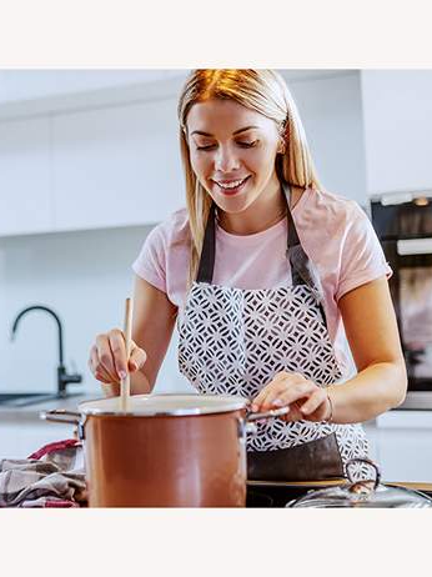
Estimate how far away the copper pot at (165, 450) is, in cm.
80.6
